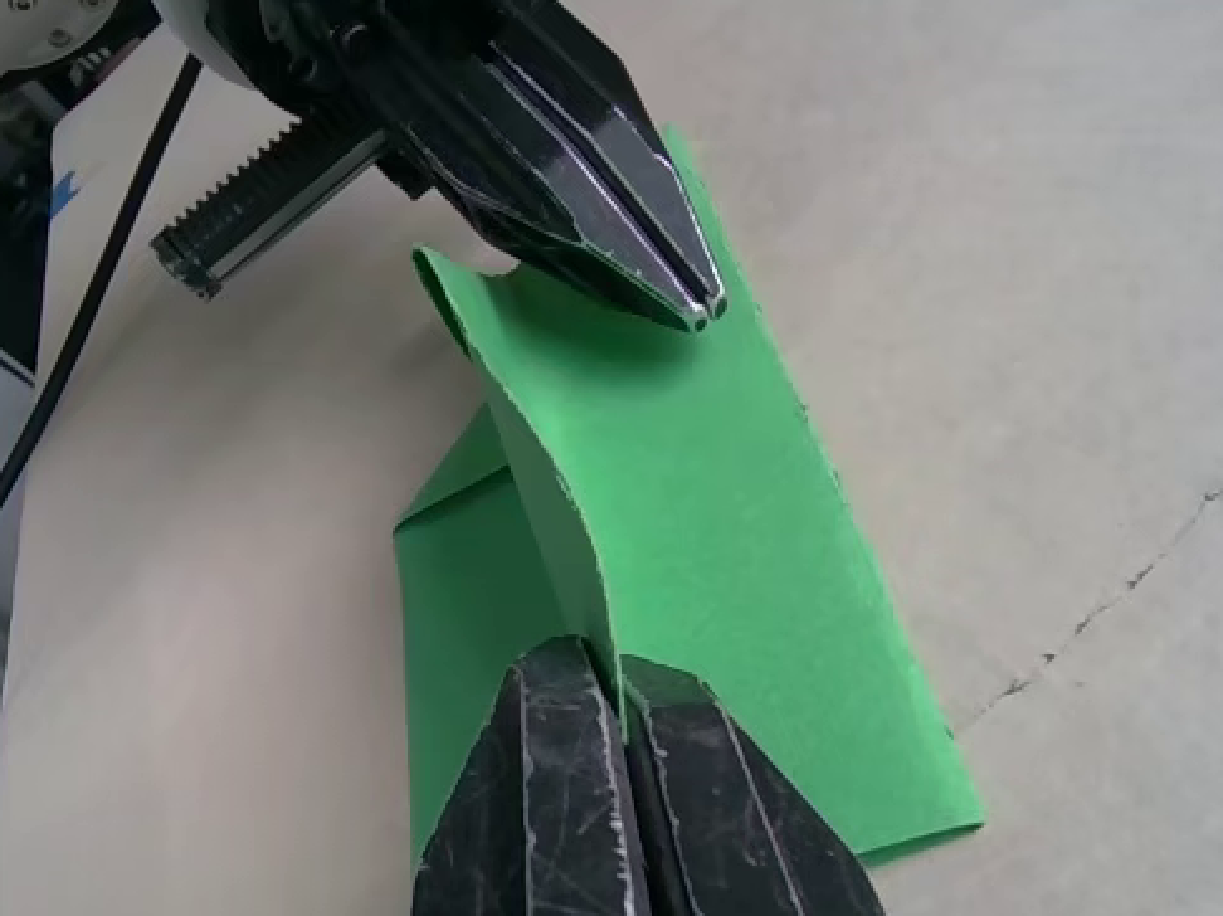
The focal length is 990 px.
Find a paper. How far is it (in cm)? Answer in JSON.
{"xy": [640, 499], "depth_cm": 14.0}
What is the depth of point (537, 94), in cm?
14.3
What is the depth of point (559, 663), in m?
0.084
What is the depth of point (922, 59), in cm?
17.5
